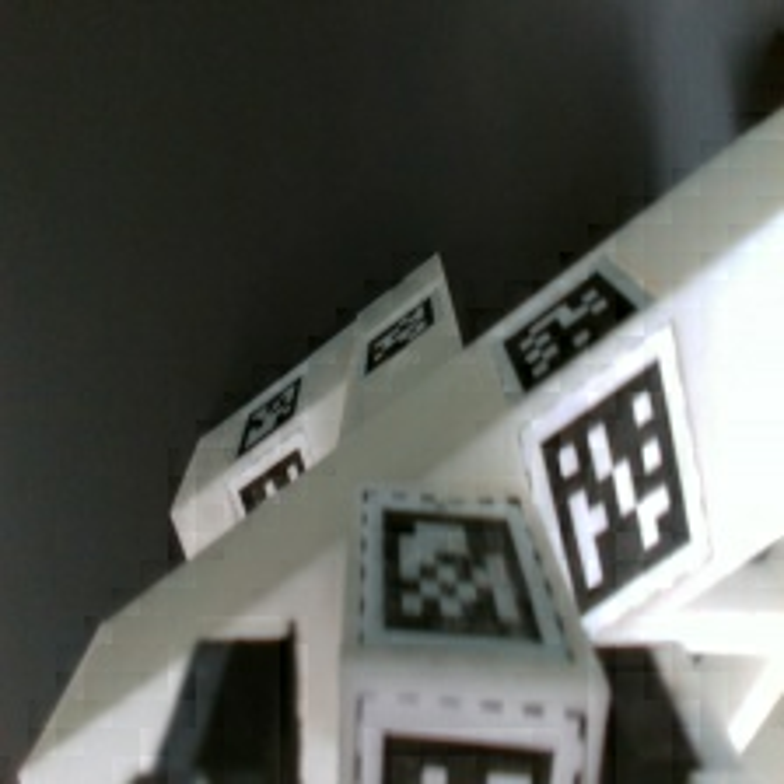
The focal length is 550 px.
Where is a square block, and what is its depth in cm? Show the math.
Location: (463, 659)
Edge pixels: (344, 635), (579, 635)
Span in pixels = 579 − 344 = 235 px
Physical span ≈ 2.7 cm
Depth = focal length × physical span ÷ span in pixels = 550 × 2.7 ÷ 235 = 6.3 cm
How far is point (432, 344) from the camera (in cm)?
13.1
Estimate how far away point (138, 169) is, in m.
0.18
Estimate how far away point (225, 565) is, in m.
0.11
